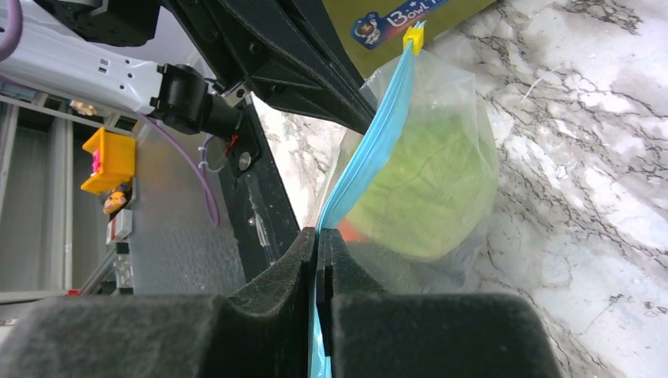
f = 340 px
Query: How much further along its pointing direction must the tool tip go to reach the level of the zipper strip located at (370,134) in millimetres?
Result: 27mm.
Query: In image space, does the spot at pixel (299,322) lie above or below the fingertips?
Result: Below.
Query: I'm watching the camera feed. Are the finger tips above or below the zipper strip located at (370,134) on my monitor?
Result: Below.
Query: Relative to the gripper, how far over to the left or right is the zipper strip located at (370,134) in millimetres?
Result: Right 21mm.
